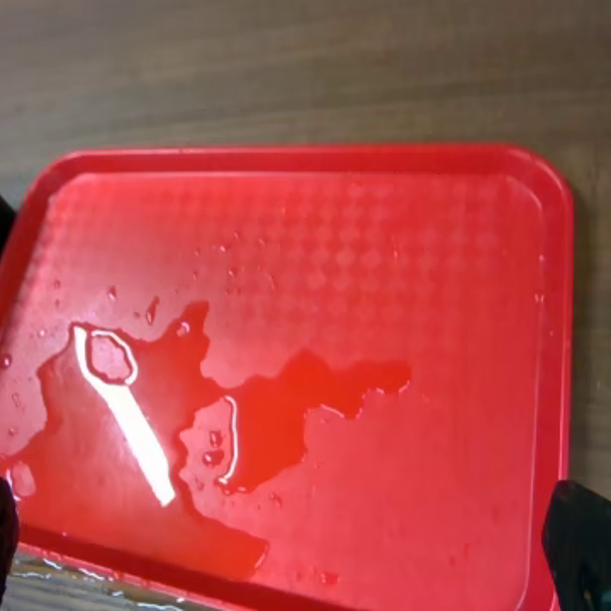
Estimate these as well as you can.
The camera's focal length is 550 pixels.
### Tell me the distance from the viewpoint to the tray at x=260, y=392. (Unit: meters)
Depth: 0.347 metres.

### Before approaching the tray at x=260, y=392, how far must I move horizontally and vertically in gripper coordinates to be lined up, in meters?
Move 0.014 metres left and 0.124 metres down.

